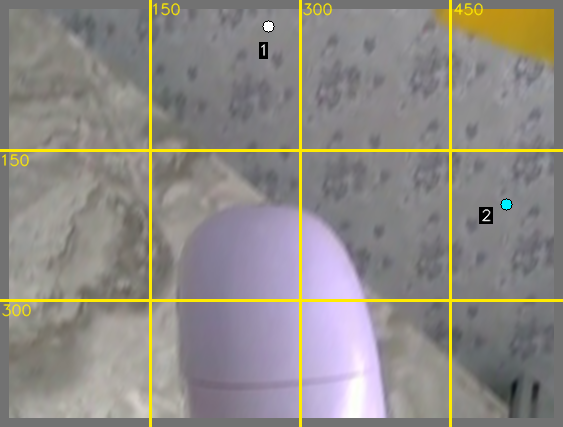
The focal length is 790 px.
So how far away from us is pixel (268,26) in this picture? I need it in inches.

27.9 inches

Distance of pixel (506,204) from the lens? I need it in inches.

27.4 inches

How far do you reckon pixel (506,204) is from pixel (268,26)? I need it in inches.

10.5 inches

